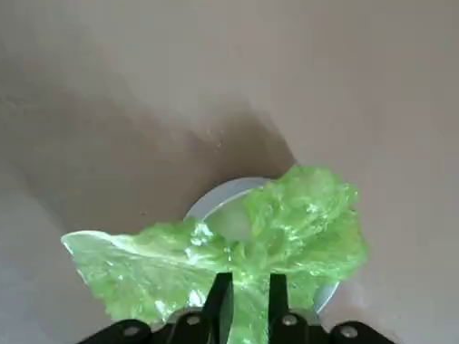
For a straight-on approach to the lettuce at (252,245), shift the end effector 0 cm to the left and 2 cm up.
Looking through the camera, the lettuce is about 17 cm away.
